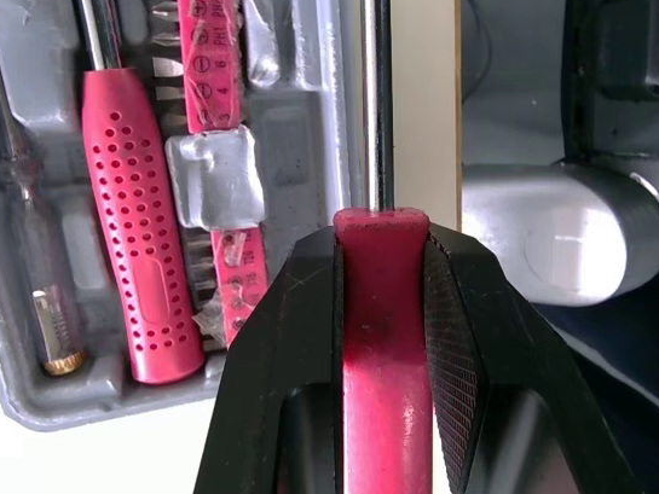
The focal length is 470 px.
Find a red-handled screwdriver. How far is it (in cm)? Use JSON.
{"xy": [121, 134], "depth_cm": 13.6}
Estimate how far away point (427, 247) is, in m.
0.09
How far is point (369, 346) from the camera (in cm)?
8.9
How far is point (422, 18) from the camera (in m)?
0.18
